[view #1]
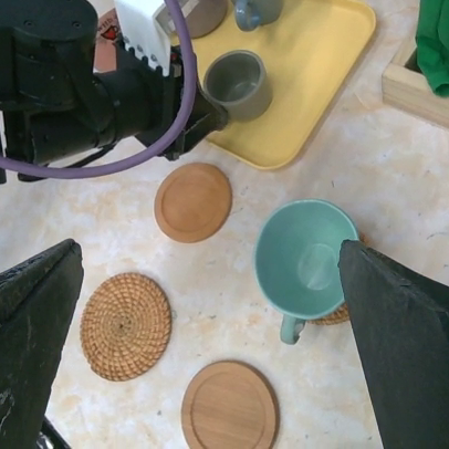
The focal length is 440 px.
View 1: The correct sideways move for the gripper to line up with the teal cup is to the right.
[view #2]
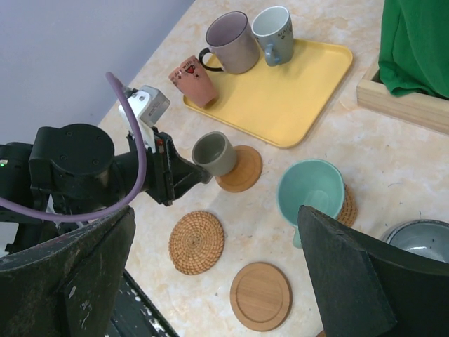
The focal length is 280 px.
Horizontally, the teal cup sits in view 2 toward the right.
